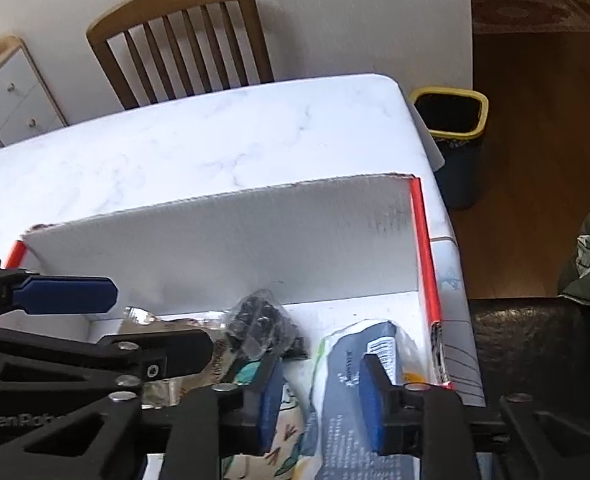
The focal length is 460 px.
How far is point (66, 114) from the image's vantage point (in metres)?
1.358

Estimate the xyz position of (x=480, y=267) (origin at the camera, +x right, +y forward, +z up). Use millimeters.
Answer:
(495, 1173, -71)

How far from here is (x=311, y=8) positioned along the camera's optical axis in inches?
44.30

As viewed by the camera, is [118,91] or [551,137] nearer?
[118,91]

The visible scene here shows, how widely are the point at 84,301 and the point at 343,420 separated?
0.469 ft

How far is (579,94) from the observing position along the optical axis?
5.203 ft

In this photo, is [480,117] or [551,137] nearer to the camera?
[480,117]

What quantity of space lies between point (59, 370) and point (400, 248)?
0.219 metres

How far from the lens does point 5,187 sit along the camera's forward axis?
583 millimetres

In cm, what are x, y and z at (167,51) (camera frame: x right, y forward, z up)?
(-34.4, 114.3, 50.3)

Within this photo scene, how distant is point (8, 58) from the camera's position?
108.9 centimetres

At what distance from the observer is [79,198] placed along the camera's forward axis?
19.83 inches

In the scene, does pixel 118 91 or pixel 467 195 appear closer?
pixel 118 91

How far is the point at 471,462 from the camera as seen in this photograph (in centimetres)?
6.4

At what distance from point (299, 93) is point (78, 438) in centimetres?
51.0

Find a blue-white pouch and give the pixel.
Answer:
(362, 436)

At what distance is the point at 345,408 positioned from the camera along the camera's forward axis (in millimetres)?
232

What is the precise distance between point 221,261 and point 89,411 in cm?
23.0
